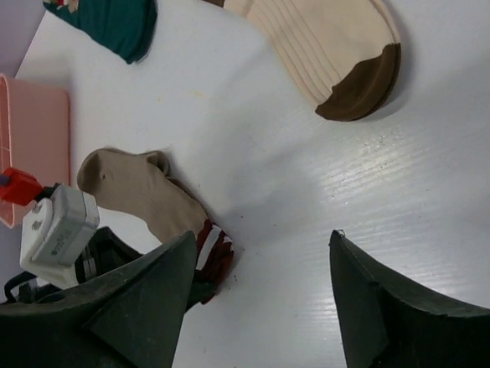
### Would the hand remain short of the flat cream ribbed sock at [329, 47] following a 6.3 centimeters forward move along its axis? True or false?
true

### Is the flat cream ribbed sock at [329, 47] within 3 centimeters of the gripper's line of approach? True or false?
false

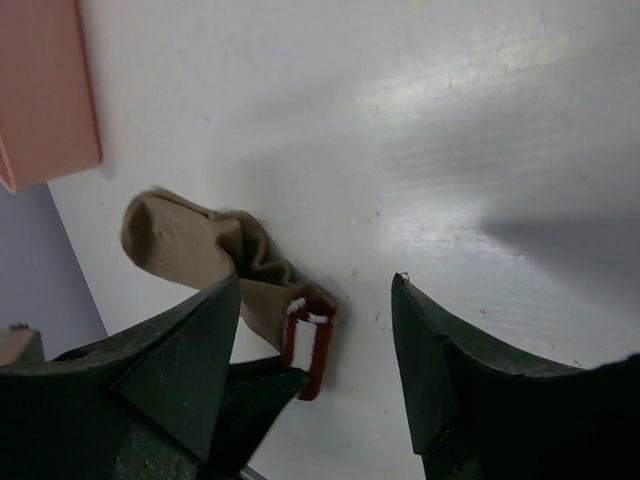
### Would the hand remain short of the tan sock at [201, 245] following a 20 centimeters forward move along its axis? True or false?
false

